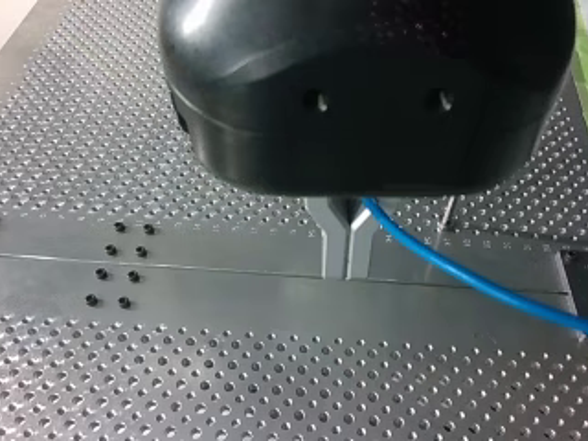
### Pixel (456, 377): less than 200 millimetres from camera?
No.

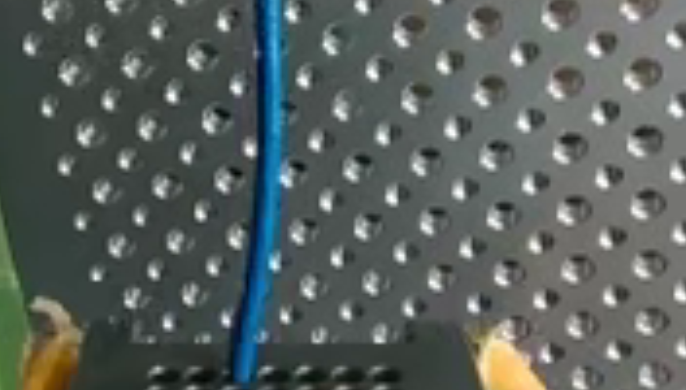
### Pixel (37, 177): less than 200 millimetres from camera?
No.

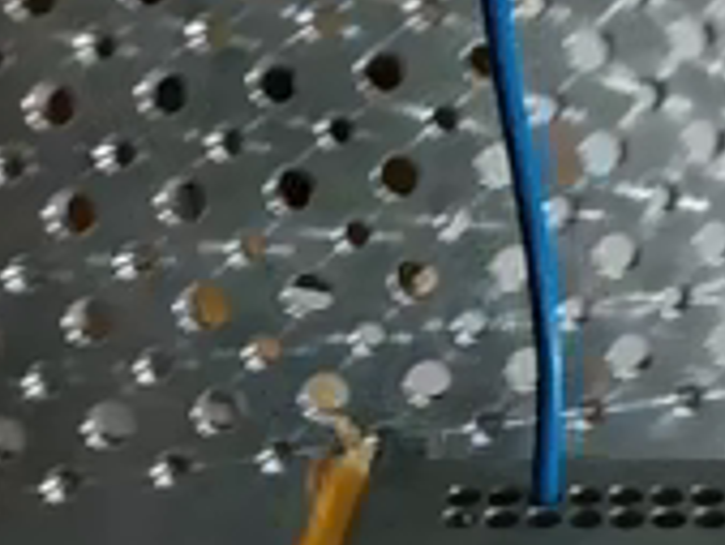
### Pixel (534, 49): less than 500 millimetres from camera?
Yes.

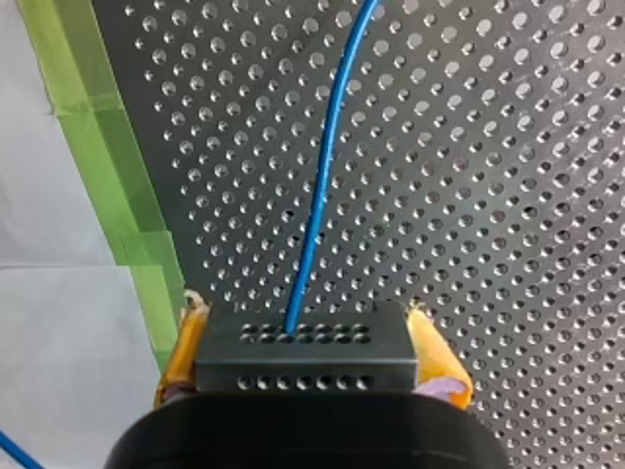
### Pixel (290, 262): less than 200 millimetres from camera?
No.

